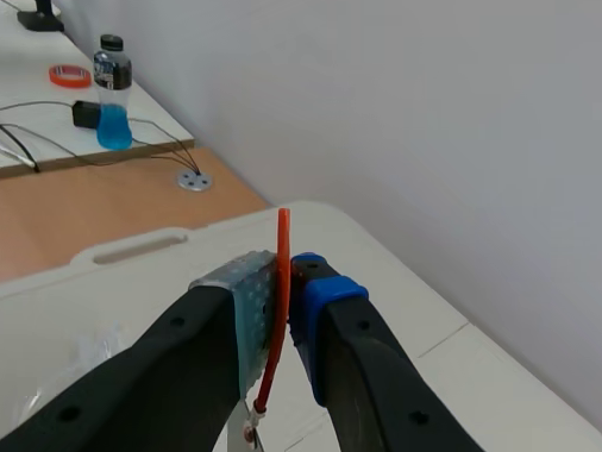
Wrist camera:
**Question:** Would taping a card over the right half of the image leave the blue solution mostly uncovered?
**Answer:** Yes.

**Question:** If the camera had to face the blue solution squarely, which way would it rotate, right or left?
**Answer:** Left.

